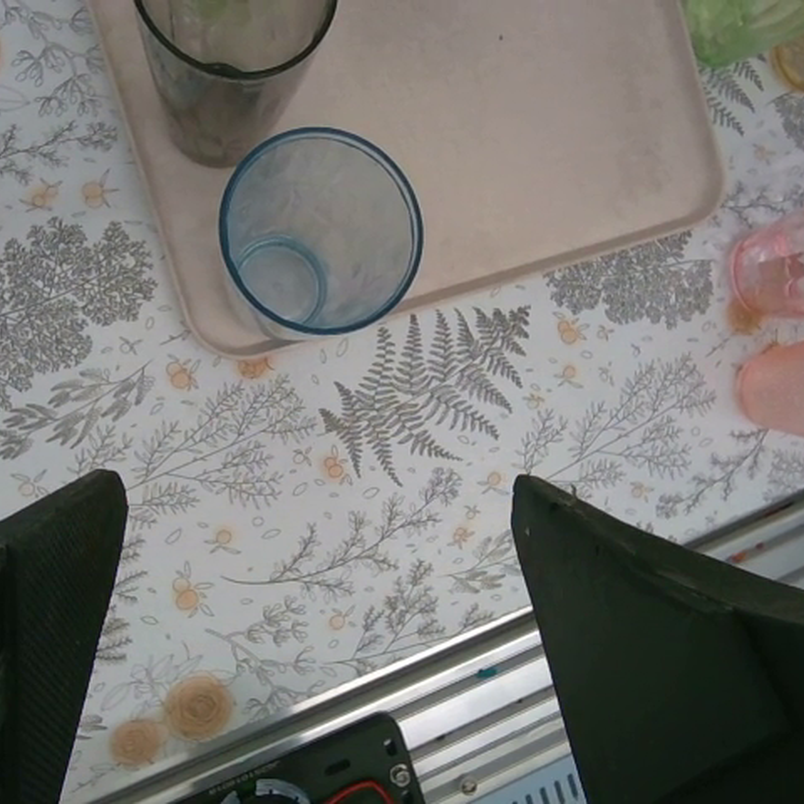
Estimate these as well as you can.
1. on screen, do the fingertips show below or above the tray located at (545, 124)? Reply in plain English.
In the photo, the fingertips are below the tray located at (545, 124).
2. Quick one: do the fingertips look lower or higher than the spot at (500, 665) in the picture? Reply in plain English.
In the picture, the fingertips appear higher than the spot at (500, 665).
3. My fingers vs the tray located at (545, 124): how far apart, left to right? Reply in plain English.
Lining my fingers up with the tray located at (545, 124) takes a sideways move of 15.0 centimeters right.
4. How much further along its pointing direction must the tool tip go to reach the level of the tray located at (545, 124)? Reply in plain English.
Along where the gripper points, the separation between its tips and the tray located at (545, 124) is 34.0 centimeters.
